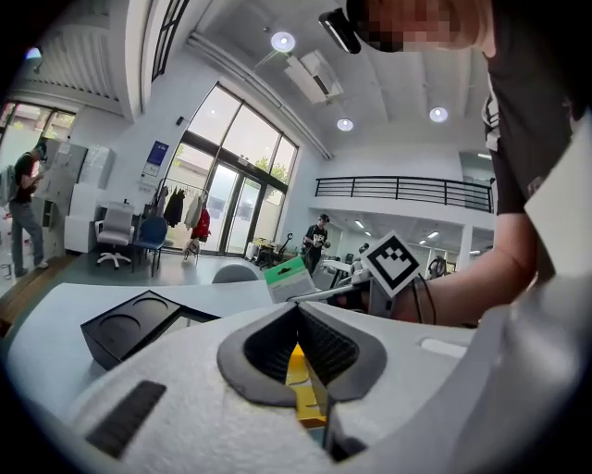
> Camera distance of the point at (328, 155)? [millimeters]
5221 mm
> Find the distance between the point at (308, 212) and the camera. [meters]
5.518 m
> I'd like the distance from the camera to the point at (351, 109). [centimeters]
376.5 cm
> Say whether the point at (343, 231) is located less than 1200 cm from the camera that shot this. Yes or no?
Yes
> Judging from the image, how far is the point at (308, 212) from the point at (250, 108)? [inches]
161.2 in
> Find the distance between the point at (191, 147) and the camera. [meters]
2.400 m
